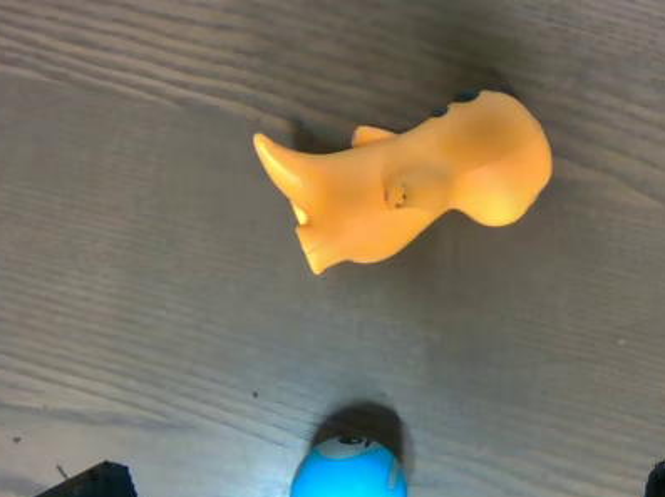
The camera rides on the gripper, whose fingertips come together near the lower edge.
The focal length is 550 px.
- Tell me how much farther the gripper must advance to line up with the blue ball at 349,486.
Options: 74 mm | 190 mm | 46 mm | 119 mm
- 119 mm
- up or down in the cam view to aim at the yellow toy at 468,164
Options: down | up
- up
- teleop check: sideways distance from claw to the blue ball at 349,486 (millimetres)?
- Left: 16 mm.
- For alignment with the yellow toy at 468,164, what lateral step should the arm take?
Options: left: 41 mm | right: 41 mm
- right: 41 mm
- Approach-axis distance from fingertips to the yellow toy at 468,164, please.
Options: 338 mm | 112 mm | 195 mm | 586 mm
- 195 mm
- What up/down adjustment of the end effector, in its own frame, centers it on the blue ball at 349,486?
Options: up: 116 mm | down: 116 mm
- down: 116 mm
